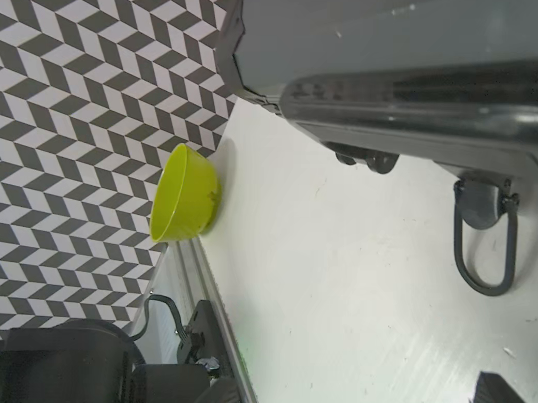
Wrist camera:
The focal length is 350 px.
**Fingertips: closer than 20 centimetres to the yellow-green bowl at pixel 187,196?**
no

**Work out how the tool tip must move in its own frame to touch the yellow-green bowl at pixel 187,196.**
left by 15.2 centimetres, down by 9.0 centimetres, forward by 27.5 centimetres

